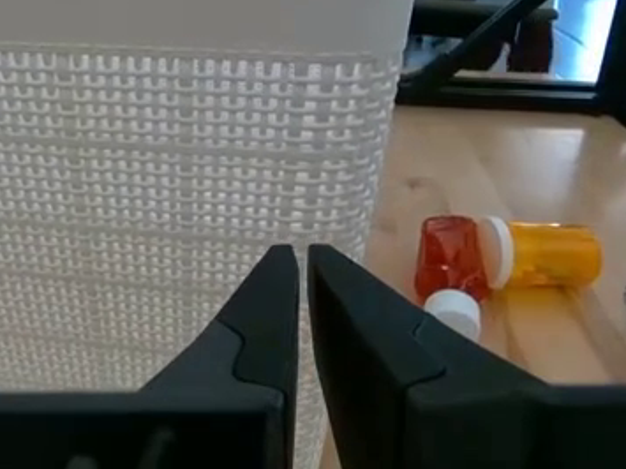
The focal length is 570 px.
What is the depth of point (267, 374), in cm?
6.1
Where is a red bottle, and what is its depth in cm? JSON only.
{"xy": [452, 270], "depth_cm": 35.4}
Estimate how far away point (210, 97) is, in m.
0.14
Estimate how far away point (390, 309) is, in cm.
7.6
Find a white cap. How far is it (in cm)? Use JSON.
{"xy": [452, 305], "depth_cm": 31.6}
